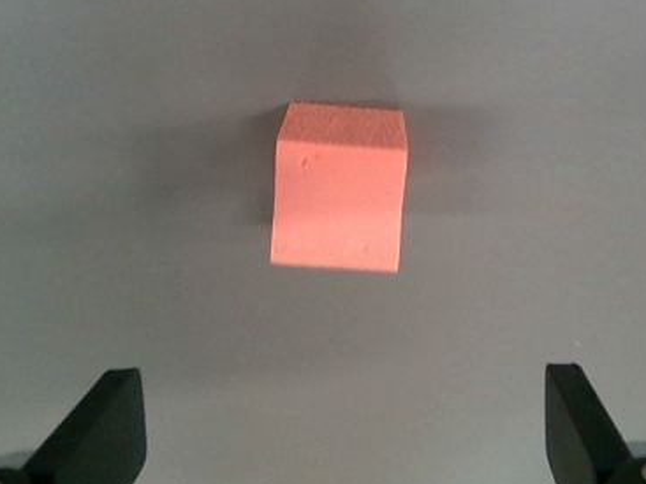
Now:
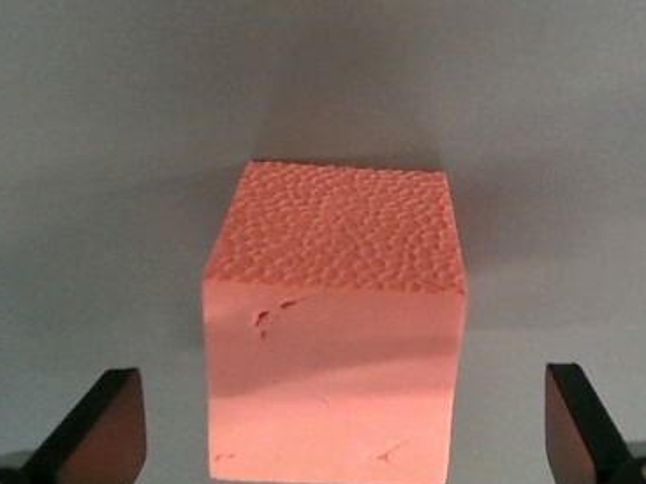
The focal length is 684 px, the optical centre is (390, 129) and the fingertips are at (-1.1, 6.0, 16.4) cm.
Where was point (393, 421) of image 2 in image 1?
[370, 227]
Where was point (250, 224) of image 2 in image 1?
[297, 124]
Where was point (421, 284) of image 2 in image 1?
[386, 148]
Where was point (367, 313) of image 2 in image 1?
[357, 161]
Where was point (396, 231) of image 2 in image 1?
[373, 130]
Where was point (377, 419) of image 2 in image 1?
[361, 226]
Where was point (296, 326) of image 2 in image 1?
[321, 168]
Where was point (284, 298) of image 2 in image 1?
[316, 151]
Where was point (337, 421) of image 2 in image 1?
[342, 226]
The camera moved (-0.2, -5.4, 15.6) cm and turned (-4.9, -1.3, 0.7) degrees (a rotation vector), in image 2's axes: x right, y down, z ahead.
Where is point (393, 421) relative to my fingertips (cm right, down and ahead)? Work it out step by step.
Same point in image 1: (370, 227)
Lens distortion: small
Without the rotation = (370, 227) rotated by (4.9, 1.3, -0.7) degrees = (386, 168)
Shift in y = 168 - 421 = -253 px
Pixels from centre = 168 - 129 = 39 px
Depth = (focal length * move down - pixels from centre * move ahead) / shift = (684 * (-5.4) - 39 * 15.6) / (-253) = (-3693.6 - 608.4) / (-253) = -4302 / (-253) = 17.0 cm
Right of the camera = (x - centre x) * depth / focal length = (393 - 390) * 17.0 / 684 = 0.1 cm
Down from the camera = (y - centre y) * depth / focal length = (421 - 129) * 17.0 / 684 = 7.3 cm
From the fingertips = (right, down, depth) - fingertips = (0.1, 7.3, 17.0) - (-1.1, 6.0, 16.4) = (1.2, 1.3, 0.6) cm
Between the fingers? maybe
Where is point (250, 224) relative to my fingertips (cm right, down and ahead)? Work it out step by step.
Same point in image 1: (297, 124)
Lens distortion: small
Without the rotation = (297, 124) rotated by (4.9, 1.3, -0.7) degrees = (312, 66)
Shift in y = 66 - 224 = -158 px
Pixels from centre = 66 - 129 = -63 px
Depth = (focal length * move down - pixels from centre * move ahead) / shift = (684 * (-5.4) - (-63) * 15.6) / (-158) = (-3693.6 - (-982.8)) / (-158) = -2710.8 / (-158) = 17.2 cm
Right of the camera = (x - centre x) * depth / focal length = (250 - 390) * 17.2 / 684 = -3.5 cm
Down from the camera = (y - centre y) * depth / focal length = (224 - 129) * 17.2 / 684 = 2.4 cm
From the fingertips = (right, down, depth) - fingertips = (-3.5, 2.4, 17.2) - (-1.1, 6.0, 16.4) = (-2.4, -3.6, 0.8) cm
Between the fingers? no
